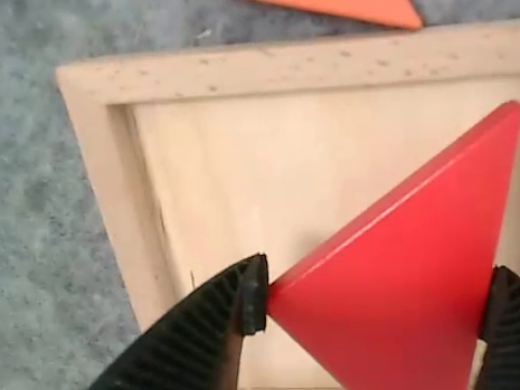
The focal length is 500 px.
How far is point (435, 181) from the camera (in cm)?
10.5
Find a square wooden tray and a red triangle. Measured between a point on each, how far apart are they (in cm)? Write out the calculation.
Square wooden tray: at (225, 153), depth ≈ 13.5 cm
Red triangle: at (384, 304), depth ≈ 11.6 cm
Offset in the image plane ≈ 5.4 cm
Depth offset = 13.5 − 11.6 = 1.9 cm
Total distance = √(offset in the image plane² + depth offset²) = √(5.4² + 1.9²) = 5.7 cm
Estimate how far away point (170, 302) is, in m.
0.155
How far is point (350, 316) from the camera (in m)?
0.117
